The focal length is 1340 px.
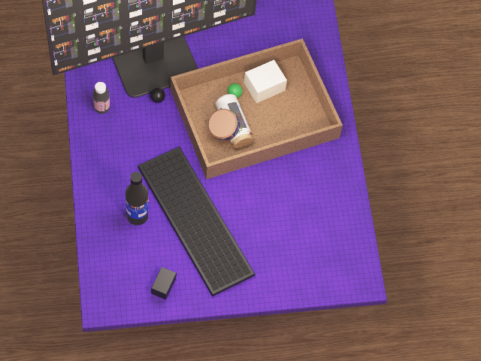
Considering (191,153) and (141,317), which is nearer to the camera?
(141,317)

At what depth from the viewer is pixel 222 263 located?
357.5 cm

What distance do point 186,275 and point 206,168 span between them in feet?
0.989

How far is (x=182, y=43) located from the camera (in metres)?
3.884

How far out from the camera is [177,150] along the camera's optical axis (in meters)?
3.718

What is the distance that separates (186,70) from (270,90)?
10.01 inches

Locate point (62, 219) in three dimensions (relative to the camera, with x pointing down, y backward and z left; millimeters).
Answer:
(127, -4295, 572)

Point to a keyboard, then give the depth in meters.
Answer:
(196, 221), 3.623 meters

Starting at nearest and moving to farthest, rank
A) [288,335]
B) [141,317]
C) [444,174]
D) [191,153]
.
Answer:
[141,317], [191,153], [288,335], [444,174]

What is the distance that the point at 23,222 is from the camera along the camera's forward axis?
4.284 m

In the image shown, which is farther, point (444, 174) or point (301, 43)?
point (444, 174)

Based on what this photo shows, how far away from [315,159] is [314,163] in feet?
0.040

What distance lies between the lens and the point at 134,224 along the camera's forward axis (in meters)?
3.625

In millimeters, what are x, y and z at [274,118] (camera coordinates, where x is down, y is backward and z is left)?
(-176, -3796, -97)

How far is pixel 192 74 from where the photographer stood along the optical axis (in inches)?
148.31

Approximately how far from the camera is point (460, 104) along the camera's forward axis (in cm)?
456.8

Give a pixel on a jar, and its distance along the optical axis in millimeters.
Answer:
(244, 128), 3705 millimeters

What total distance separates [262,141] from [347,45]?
1.009 m

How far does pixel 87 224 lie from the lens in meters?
3.621
